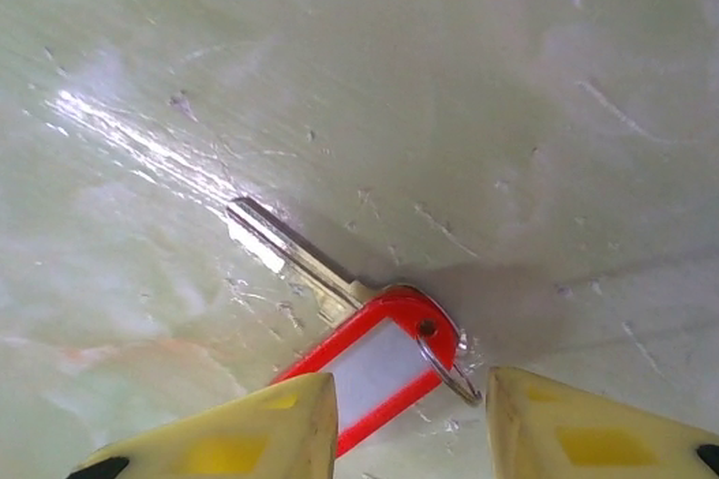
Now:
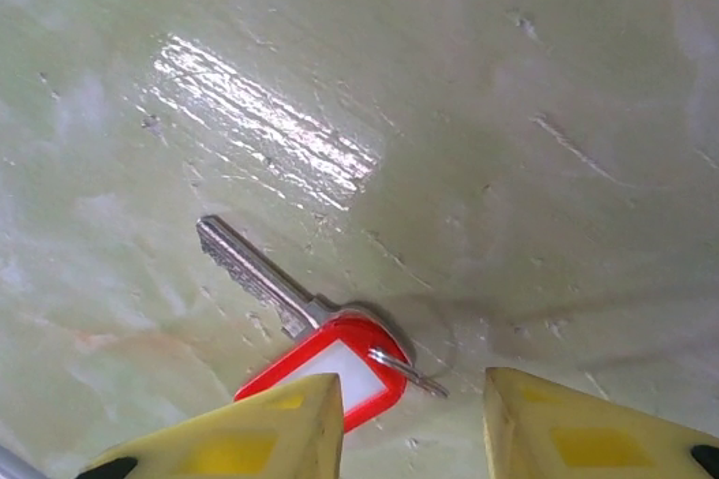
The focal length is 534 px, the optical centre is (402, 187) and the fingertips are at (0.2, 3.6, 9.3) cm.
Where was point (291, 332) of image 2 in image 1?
[328, 318]
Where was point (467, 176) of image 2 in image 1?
[516, 140]
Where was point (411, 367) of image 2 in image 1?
[459, 341]
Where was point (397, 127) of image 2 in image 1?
[448, 94]
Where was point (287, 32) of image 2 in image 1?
[340, 1]
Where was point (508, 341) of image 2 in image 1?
[552, 303]
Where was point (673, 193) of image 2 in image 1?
[700, 146]
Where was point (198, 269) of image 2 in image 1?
[223, 259]
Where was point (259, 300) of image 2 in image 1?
[293, 287]
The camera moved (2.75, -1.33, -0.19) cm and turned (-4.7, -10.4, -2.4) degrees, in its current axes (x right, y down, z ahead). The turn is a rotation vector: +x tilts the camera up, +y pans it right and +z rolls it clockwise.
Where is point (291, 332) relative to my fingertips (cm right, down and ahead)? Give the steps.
In image 1: (328, 318)
Lens distortion: small
Corrected for the turn = (328, 318) rotated by (4.7, 10.4, 2.4) degrees = (421, 270)
Disparity in x = 421 - 291 = 130 px
Pixels from centre = 421 - 402 = 19 px
Depth = (focal length · move right - pixels from centre · move ahead) / disparity = (534 · 2.75 - 19 · (-0.19)) / 130 = (1468.5 - (-3.61)) / 130 = 1472.11 / 130 = 11.3 cm
Right of the camera = (x - centre x) · depth / focal length = (291 - 402) · 11.3 / 534 = -2.3 cm
Down from the camera = (y - centre y) · depth / focal length = (332 - 187) · 11.3 / 534 = 3.1 cm
From the fingertips = (right, down, depth) - fingertips = (-2.3, 3.1, 11.3) - (0.2, 3.6, 9.3) = (-2.5, -0.5, 2.0) cm
Would closing now pinch that exact spot? no
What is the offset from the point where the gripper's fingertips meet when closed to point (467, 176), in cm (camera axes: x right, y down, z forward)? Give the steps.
In image 1: (516, 140)
Lens distortion: small
Corrected for the turn = (516, 140) rotated by (4.7, 10.4, 2.4) degrees = (628, 99)
Disparity in x = 628 - 467 = 161 px
Pixels from centre = 628 - 402 = 226 px
Depth = (focal length · move right - pixels from centre · move ahead) / disparity = (534 · 2.75 - 226 · (-0.19)) / 161 = (1468.5 - (-42.94)) / 161 = 1511.44 / 161 = 9.4 cm
Right of the camera = (x - centre x) · depth / focal length = (467 - 402) · 9.4 / 534 = 1.1 cm
Down from the camera = (y - centre y) · depth / focal length = (176 - 187) · 9.4 / 534 = -0.2 cm
From the fingertips = (right, down, depth) - fingertips = (1.1, -0.2, 9.4) - (0.2, 3.6, 9.3) = (0.9, -3.8, 0.1) cm
Would closing now pinch that exact spot? no
